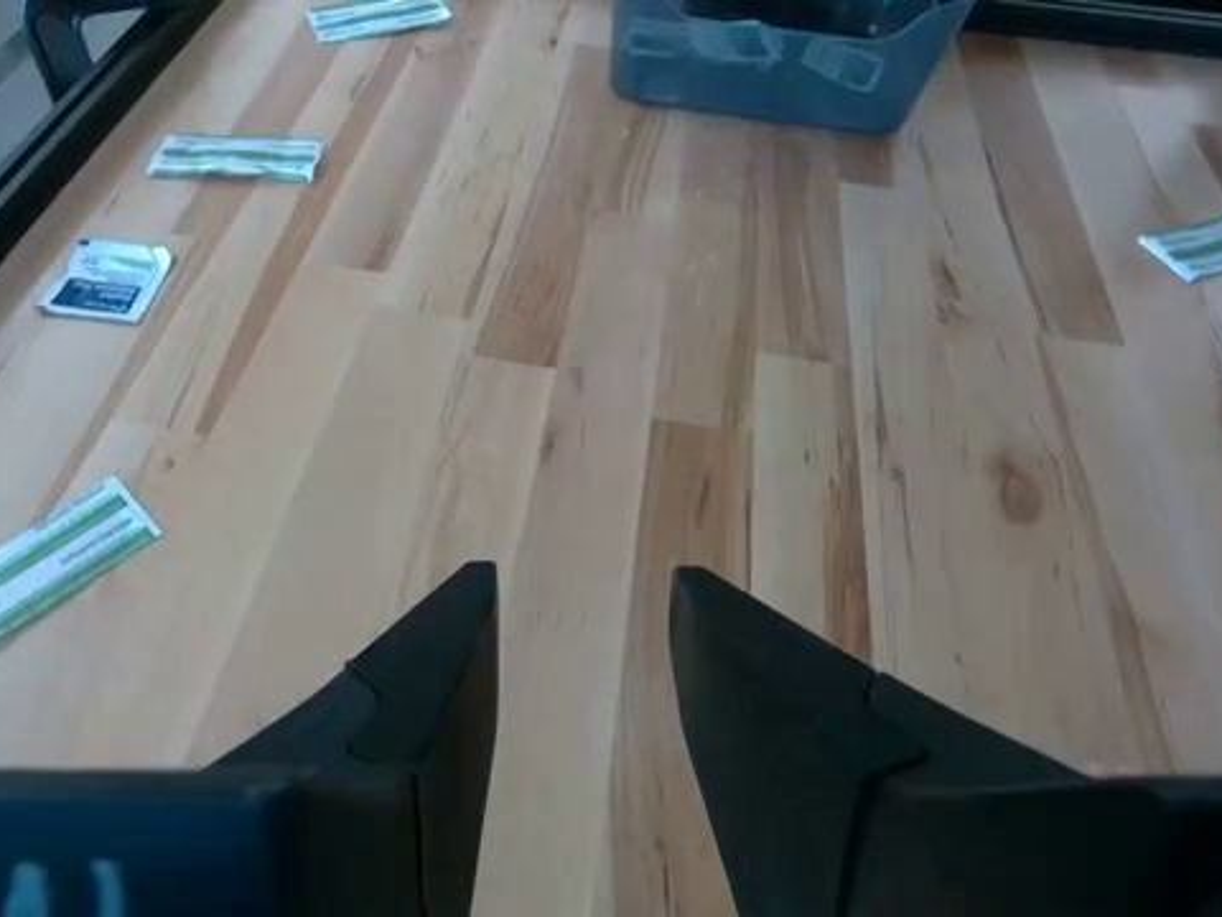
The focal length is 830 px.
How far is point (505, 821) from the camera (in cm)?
25.8
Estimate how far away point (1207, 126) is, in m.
0.519
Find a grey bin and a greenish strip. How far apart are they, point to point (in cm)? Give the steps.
Grey bin: at (747, 67), depth ≈ 47.9 cm
Greenish strip: at (16, 564), depth ≈ 30.6 cm
Difference in the image plane ≈ 41.9 cm
Depth difference = 47.9 - 30.6 = 17.3 cm
Distance = sqrt(difference in the image plane^2 + depth difference^2) = sqrt(41.9^2 + 17.3^2) = 45.3 cm
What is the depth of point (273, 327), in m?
0.384
